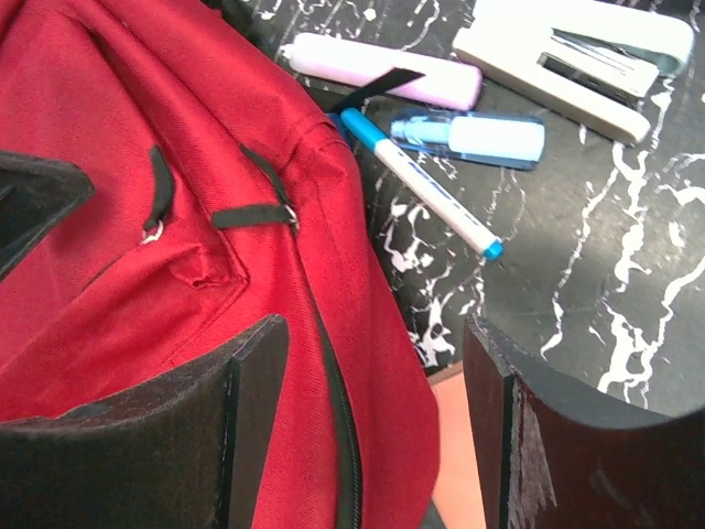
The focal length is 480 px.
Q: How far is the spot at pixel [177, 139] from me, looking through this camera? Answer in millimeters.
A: ~259mm
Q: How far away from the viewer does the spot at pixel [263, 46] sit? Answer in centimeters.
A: ~31.5cm
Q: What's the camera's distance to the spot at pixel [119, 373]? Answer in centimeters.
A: ~28.1cm
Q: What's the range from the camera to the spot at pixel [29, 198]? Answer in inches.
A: ~8.3in
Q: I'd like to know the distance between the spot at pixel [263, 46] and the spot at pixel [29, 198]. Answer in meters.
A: ~0.172m
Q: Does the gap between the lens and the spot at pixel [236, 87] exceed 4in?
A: yes
